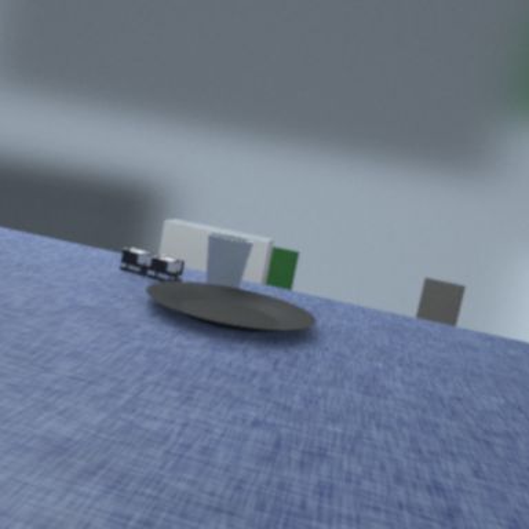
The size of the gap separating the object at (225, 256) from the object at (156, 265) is 43 mm.
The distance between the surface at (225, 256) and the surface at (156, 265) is 134 mm.
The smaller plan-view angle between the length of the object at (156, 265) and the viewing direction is 70°.
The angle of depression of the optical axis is 8°.
